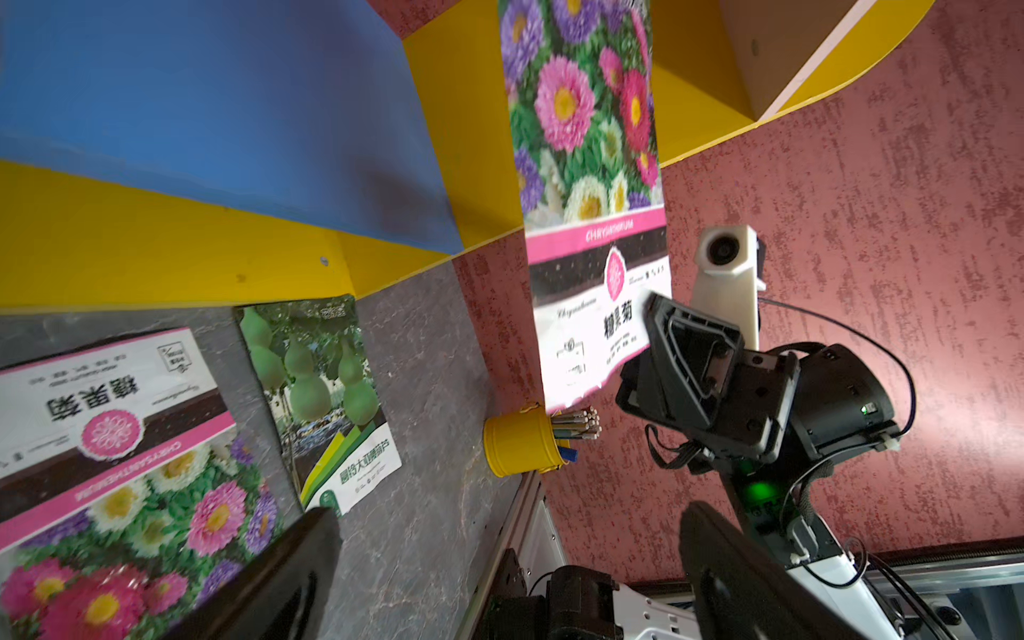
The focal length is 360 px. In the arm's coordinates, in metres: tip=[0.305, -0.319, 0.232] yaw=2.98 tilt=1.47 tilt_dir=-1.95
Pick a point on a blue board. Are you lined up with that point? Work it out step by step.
Blue board: pixel (250, 105)
Where the gripper would land if it went straight down: (54, 616)
Gap right in the image: about -0.106 m, after correcting for the viewing angle (in raw pixels, the point is right of the landing spot)
Gap up in the image: about 0.133 m
Image right, in the arm's axes = (cos(yaw), sin(yaw)) = (cos(2.98), sin(2.98)) = (-0.987, 0.161)
Image up, in the arm's axes = (-sin(yaw), cos(yaw)) = (-0.161, -0.987)
Move = gap right * image right + gap up * image up = -0.106 * (-0.987, 0.161) + 0.133 * (-0.161, -0.987) = (0.083, -0.148) m
Target = tip + move = (0.305, -0.319) + (0.083, -0.148) = (0.388, -0.467) m
Length of the move = sqrt(0.083^2 + (-0.148)^2) = 0.170 m
Lined up (within 0.02 m)? 0.170 >= 0.02, so no
